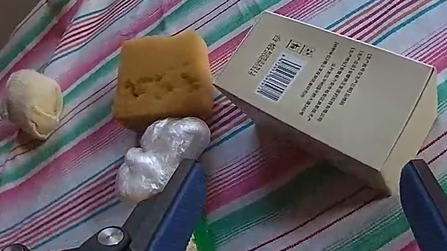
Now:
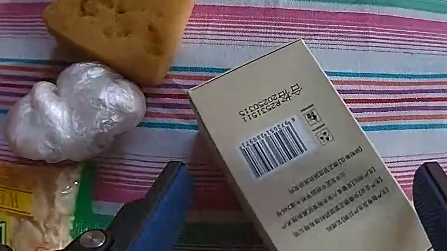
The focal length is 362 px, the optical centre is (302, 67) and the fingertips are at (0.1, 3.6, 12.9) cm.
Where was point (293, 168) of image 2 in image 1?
[298, 81]
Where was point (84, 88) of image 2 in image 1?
[158, 135]
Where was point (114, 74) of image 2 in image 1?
[176, 118]
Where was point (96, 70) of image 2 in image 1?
[162, 121]
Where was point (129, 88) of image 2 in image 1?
[189, 119]
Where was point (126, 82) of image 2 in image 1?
[185, 117]
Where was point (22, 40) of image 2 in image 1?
[110, 149]
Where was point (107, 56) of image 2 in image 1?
[166, 111]
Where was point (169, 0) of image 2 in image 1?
[186, 53]
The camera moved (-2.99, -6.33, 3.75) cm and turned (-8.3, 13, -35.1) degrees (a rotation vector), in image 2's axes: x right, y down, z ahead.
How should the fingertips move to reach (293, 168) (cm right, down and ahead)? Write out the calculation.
Same point in image 1: (298, 81)
Lens distortion: small
Corrected for the turn = (298, 81) rotated by (8.3, -13, 35.1) degrees = (227, 1)
Shift in y = 1 - 168 = -167 px
Pixels from centre = 1 - 67 = -66 px
Depth = (focal length * move down - pixels from centre * move ahead) / shift = (362 * (-6.33) - (-66) * 3.75) / (-167) = (-2291.46 - (-247.5)) / (-167) = -2043.96 / (-167) = 12.2 cm
Right of the camera = (x - centre x) * depth / focal length = (293 - 302) * 12.2 / 362 = -0.3 cm
Down from the camera = (y - centre y) * depth / focal length = (168 - 67) * 12.2 / 362 = 3.4 cm
From the fingertips = (right, down, depth) - fingertips = (-0.3, 3.4, 12.2) - (0.1, 3.6, 12.9) = (-0.4, -0.2, -0.7) cm
Between the fingers? yes
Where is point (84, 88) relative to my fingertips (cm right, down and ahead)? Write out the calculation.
Same point in image 1: (158, 135)
Lens distortion: significant, but it mostly cancels in the depth
Corrected for the turn = (158, 135) rotated by (8.3, -13, 35.1) degrees = (57, -44)
Shift in y = -44 - 88 = -132 px
Pixels from centre = -44 - 67 = -111 px
Depth = (focal length * move down - pixels from centre * move ahead) / shift = (362 * (-6.33) - (-111) * 3.75) / (-132) = (-2291.46 - (-416.25)) / (-132) = -1875.21 / (-132) = 14.2 cm
Right of the camera: about -9.8 cm
Down from the camera: about 0.9 cm
From the fingertips = (right, down, depth) - fingertips = (-9.8, 0.9, 14.2) - (0.1, 3.6, 12.9) = (-9.9, -2.7, 1.3) cm
Between the fingers? no
